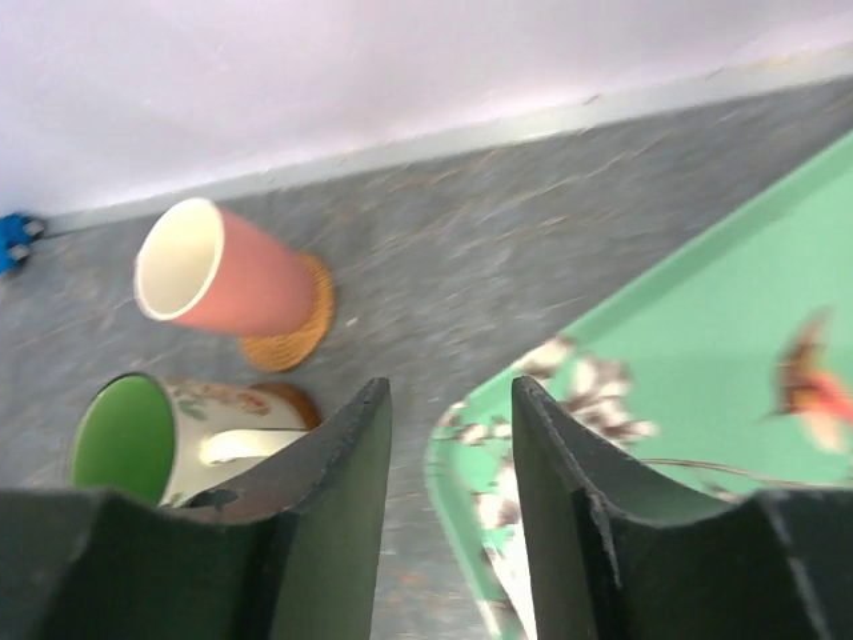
[request] Ranked by vertical place in the image, with rank 1 nearest the top edge, which of the small pink cup located at (221, 280) or the green-inside cup located at (124, 436) has the lower-numbered rank? Return JSON.
[reply] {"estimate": "the small pink cup"}
[request] Picture a shutter sliding down over the image from the top. Which gets covered first: the small pink cup located at (221, 280) or the green-inside cup located at (124, 436)? Return JSON.
[reply] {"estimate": "the small pink cup"}
[request] Looking at a transparency of this image from its reverse side, is the wooden coaster located at (281, 390) to the right or left? Return JSON.
[reply] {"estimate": "right"}
[request] If this photo were rotated 360 degrees, which side would the wooden coaster located at (281, 390) be on, right or left? Return JSON.
[reply] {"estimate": "left"}
